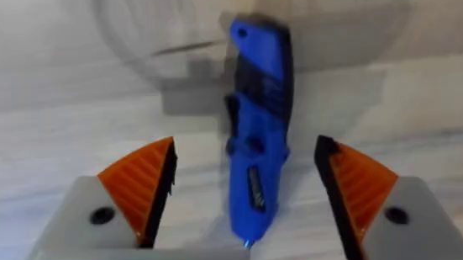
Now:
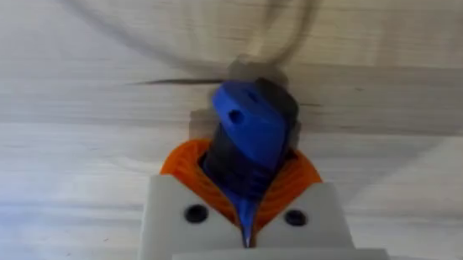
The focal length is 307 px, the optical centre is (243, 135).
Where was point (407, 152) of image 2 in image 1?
[348, 84]
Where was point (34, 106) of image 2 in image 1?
[69, 93]
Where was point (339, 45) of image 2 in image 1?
[275, 6]
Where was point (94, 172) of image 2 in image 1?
[115, 148]
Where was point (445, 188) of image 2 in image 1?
[387, 112]
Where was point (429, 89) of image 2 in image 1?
[345, 29]
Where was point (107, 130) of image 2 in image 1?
[124, 105]
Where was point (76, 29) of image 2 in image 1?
[99, 24]
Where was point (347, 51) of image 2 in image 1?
[282, 10]
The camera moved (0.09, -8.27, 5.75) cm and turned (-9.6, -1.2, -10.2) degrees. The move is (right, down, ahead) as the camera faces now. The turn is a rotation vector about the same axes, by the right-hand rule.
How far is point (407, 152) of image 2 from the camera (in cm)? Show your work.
In image 1: (348, 84)
Lens distortion: small
With the camera's turn undone = (348, 84) rotated by (9.6, 1.2, 10.2) degrees = (372, 50)
Parallax in y = 50 − 152 = -102 px
Pixels from centre = 50 − 135 = -85 px
Depth = (focal length × move down − pixels from centre × move ahead) / parallax = (307 × (-8.27) − (-85) × 5.75) / (-102) = (-2538.89 − (-488.75)) / (-102) = -2050.14 / (-102) = 20.1 cm
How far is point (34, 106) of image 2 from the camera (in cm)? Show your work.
In image 1: (69, 93)
Lens distortion: small
With the camera's turn undone = (69, 93) rotated by (9.6, 1.2, 10.2) degrees = (85, 9)
Parallax in y = 9 − 106 = -97 px
Pixels from centre = 9 − 135 = -126 px
Depth = (focal length × move down − pixels from centre × move ahead) / parallax = (307 × (-8.27) − (-126) × 5.75) / (-97) = (-2538.89 − (-724.5)) / (-97) = -1814.39 / (-97) = 18.7 cm
